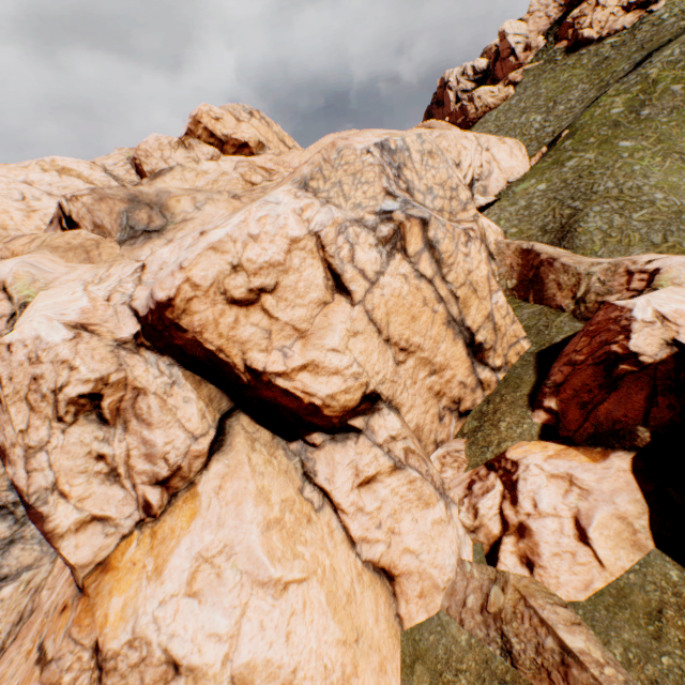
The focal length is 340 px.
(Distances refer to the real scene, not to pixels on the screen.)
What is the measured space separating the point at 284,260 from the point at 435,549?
12670 millimetres

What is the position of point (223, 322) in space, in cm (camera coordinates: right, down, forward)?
(-436, -72, 1251)

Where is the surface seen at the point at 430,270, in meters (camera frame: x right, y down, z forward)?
(4.15, -3.39, 16.09)

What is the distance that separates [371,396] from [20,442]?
13.4 m

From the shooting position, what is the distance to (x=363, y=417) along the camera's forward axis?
14.7 meters

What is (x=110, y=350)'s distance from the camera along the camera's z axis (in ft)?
44.0

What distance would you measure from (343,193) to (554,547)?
643 inches

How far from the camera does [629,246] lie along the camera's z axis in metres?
22.3

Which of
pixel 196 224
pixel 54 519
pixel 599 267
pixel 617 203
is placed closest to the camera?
pixel 54 519

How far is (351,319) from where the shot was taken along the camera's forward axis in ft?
45.0

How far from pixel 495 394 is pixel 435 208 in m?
11.0

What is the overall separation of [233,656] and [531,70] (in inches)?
3487

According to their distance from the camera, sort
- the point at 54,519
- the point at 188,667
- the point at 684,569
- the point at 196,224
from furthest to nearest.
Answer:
1. the point at 196,224
2. the point at 54,519
3. the point at 684,569
4. the point at 188,667

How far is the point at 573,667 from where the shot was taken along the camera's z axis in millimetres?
9664

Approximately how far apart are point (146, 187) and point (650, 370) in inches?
1136

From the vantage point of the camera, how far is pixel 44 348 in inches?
500

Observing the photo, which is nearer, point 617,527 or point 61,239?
point 617,527

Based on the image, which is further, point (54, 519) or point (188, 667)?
point (54, 519)

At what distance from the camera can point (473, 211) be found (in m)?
19.1

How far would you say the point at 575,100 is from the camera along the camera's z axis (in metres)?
49.8

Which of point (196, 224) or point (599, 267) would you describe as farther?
point (599, 267)

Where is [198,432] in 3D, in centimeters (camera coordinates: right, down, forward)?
(-540, 339, 1284)

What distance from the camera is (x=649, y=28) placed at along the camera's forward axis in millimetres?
50000
